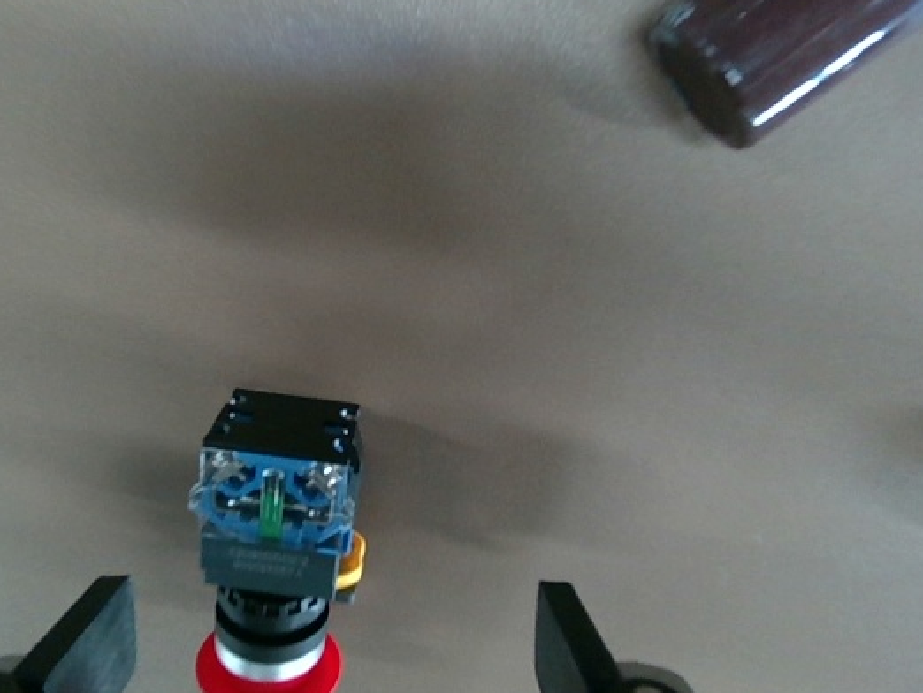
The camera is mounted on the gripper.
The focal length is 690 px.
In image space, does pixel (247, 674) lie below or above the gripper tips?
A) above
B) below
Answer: B)
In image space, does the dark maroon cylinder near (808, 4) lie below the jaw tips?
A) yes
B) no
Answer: B)
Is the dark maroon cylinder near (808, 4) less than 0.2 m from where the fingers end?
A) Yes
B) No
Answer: A)
